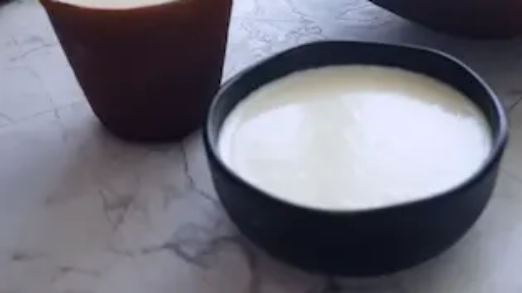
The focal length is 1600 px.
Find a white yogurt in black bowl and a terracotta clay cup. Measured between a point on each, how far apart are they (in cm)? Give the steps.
White yogurt in black bowl: pixel (357, 154), depth ≈ 66.5 cm
Terracotta clay cup: pixel (145, 40), depth ≈ 69.6 cm
Gap in the image plane ≈ 10.4 cm
Depth gap = 69.6 − 66.5 = 3.1 cm
Distance = √(gap in the image plane² + depth gap²) = √(10.4² + 3.1²) = 10.9 cm
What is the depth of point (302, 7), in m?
0.859
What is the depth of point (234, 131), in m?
0.675
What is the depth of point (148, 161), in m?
0.736
